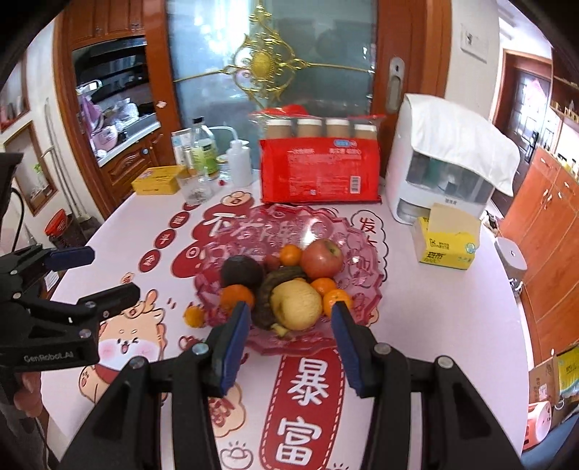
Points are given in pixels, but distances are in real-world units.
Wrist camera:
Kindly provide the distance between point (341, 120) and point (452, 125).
Around 24 cm.
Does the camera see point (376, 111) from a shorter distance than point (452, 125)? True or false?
False.
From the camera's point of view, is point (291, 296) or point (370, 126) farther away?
Point (370, 126).
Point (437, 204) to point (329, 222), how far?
Around 24 cm.
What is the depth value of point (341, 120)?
Around 42 cm.
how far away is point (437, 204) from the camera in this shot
Around 38 cm.
